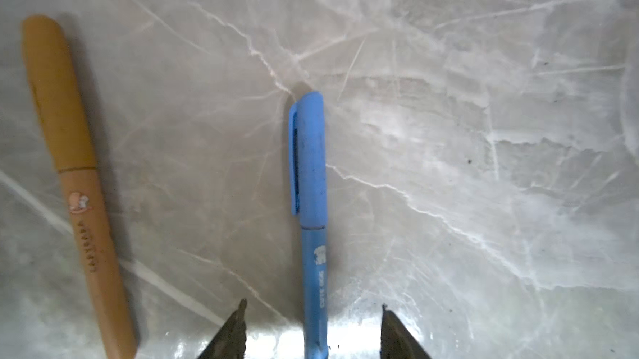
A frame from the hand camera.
Look at the brown pen located at (97,260): is the blue pen located at (314,275) to its left or its right in the photo?
Answer:
Right
Approaching the brown pen located at (97,260): gripper up or down in frame?
Answer:
Up
With a forward move of 0.055 meters, do the fingertips end up short of where they'd be level with the blue pen located at (314,275)? (yes/no)
Answer:
No
